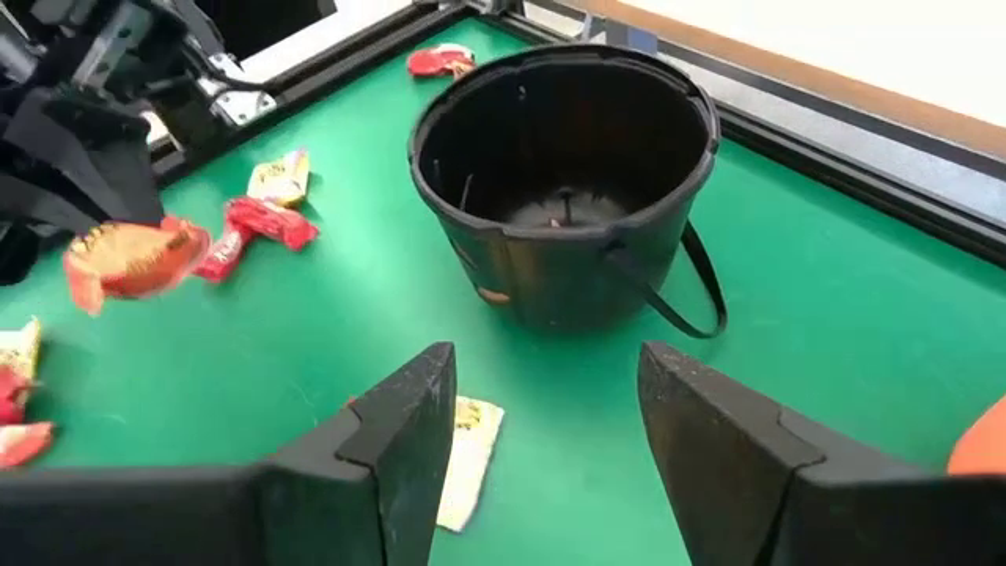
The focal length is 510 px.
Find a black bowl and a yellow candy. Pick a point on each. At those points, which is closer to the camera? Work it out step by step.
Black bowl: pixel (565, 181), depth ≈ 41.8 cm
Yellow candy: pixel (467, 448), depth ≈ 31.8 cm
Depths: 31.8 < 41.8
Answer: yellow candy
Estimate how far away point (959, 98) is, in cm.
41.2
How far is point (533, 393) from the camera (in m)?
0.34
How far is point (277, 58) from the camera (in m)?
0.67
